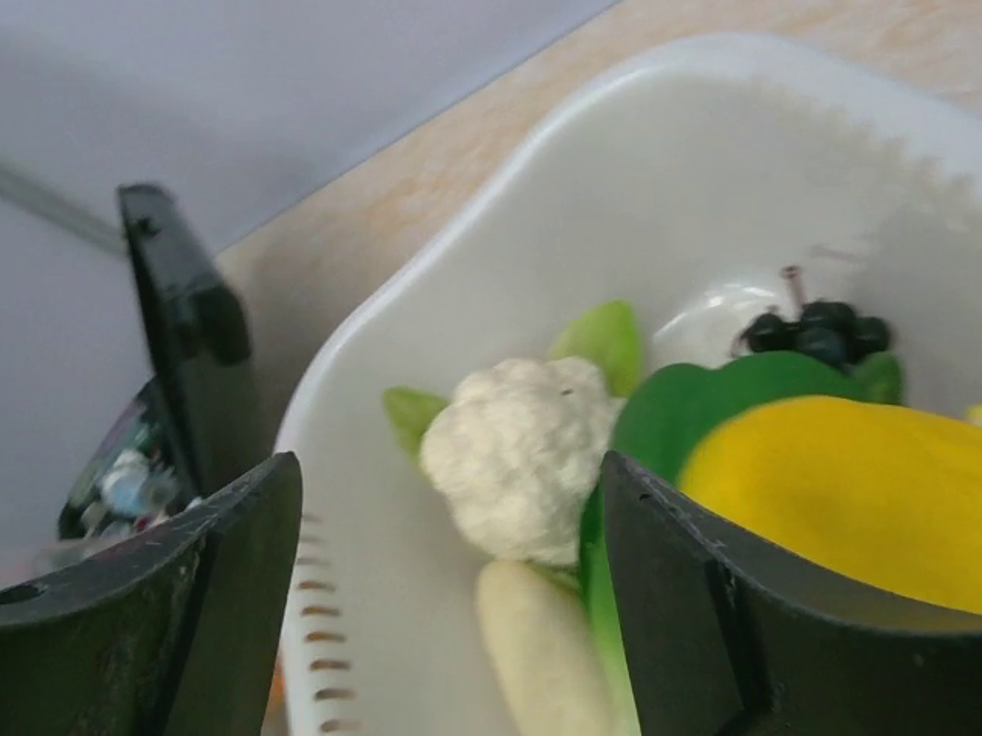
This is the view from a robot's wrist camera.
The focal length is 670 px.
Compared with the fingertips, the yellow mango at column 927, row 505 sits off to the side by 12.6 centimeters to the right.
The fingertips would draw level with the yellow mango at column 927, row 505 after a forward move of 0.5 centimeters.
